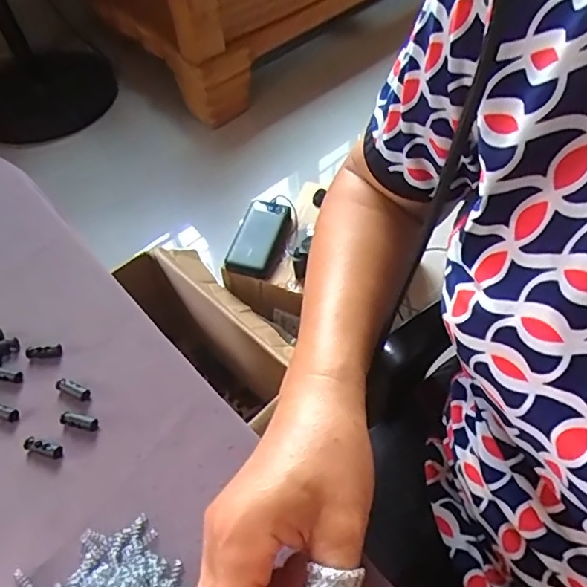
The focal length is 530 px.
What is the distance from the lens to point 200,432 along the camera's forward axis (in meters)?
0.344

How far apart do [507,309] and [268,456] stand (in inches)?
4.99

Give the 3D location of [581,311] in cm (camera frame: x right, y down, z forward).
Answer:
(11.6, 0.7, 21.3)

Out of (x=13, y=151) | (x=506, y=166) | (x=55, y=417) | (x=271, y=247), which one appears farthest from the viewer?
(x=13, y=151)

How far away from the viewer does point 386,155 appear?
1.107ft

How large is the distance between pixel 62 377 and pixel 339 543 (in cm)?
24.6

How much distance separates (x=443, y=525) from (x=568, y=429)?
7.09 inches

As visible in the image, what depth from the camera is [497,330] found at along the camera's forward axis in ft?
0.799

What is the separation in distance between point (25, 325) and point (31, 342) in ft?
0.069

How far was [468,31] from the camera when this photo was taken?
248 millimetres

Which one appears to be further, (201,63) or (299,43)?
(299,43)

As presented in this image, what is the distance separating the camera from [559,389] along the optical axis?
0.221 meters

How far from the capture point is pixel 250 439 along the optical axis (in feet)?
1.122

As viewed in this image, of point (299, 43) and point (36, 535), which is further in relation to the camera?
point (299, 43)

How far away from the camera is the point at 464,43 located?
0.252 meters

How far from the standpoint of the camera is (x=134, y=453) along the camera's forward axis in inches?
13.41

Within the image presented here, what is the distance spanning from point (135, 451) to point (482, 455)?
215mm

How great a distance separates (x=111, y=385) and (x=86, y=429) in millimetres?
36

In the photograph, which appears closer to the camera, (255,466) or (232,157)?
(255,466)

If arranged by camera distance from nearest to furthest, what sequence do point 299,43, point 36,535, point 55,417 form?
point 36,535 < point 55,417 < point 299,43

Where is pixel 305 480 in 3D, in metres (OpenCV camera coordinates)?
(0.005, 0.080, 0.226)

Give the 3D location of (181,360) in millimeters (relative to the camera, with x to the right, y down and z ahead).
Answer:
(-81, 48, 383)

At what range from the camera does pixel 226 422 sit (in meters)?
0.349
